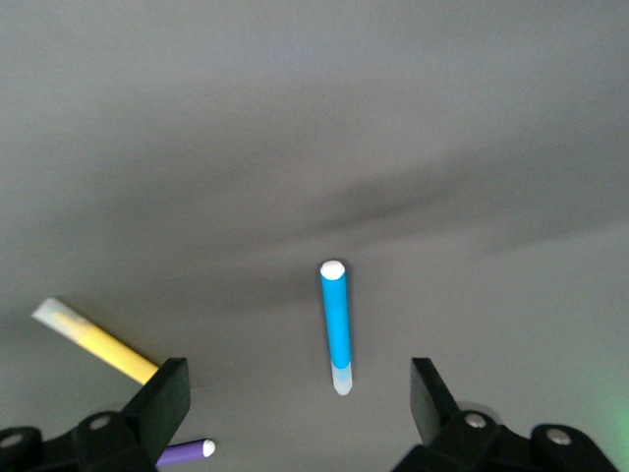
Operator: closer one? the blue marker @ (337, 324) / the spot at (253, 138)
Robot: spot at (253, 138)
Operator: closer one? the spot at (200, 331) / the spot at (379, 48)
Robot: spot at (379, 48)
Operator: closer one? the spot at (30, 187) / the spot at (332, 442)
Robot: spot at (30, 187)
Operator: Tell me if the spot at (500, 213) is beyond 50 centimetres from the camera.
Robot: no
Operator: The spot at (8, 280) — depth in cm? Just the number.
Robot: 25.3
